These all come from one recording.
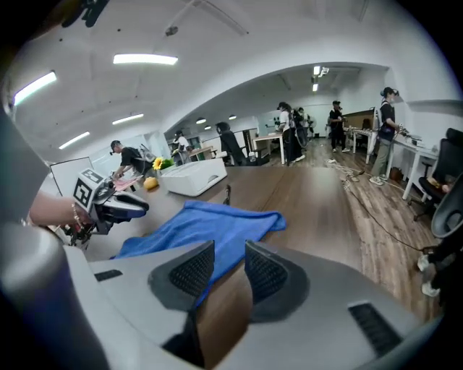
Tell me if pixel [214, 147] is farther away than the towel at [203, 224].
Yep.
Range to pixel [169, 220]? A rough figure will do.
Roughly 11 in from the viewpoint.
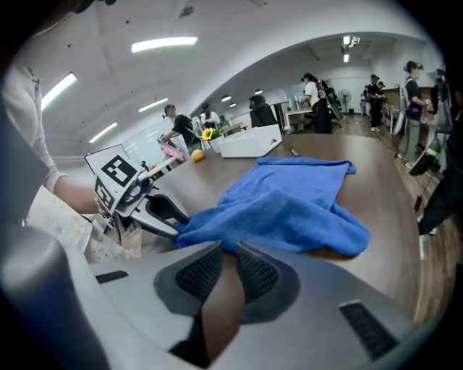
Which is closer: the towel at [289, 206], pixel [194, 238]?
The towel at [289, 206] sits closer.
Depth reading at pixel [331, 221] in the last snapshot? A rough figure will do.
Its depth is about 4 in.
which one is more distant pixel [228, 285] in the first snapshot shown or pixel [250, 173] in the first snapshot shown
Pixel [250, 173] in the first snapshot shown is deeper.
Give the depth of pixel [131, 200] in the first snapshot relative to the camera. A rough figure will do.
10 in from the camera.
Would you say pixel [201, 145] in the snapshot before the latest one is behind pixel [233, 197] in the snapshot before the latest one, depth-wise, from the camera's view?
Yep.
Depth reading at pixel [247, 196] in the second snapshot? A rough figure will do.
Estimated at 9 in.
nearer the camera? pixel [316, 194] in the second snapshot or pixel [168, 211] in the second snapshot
It's pixel [316, 194] in the second snapshot.
